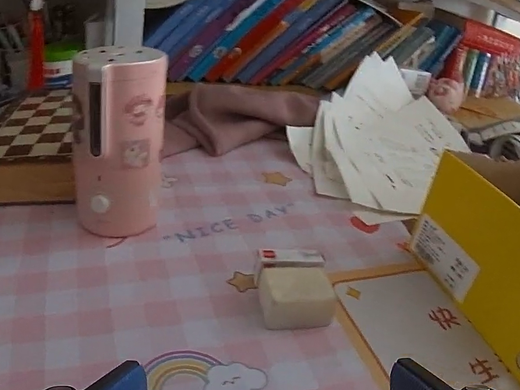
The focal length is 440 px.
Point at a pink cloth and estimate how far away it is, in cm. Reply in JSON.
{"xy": [233, 121], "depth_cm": 59.1}
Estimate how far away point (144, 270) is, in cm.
36.2
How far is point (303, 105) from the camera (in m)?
0.615
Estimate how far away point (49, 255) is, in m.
0.356
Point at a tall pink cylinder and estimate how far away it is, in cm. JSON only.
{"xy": [117, 145], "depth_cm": 33.4}
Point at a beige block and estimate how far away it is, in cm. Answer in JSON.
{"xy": [296, 296], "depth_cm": 32.4}
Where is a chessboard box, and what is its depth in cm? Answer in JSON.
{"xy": [20, 149], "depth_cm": 40.2}
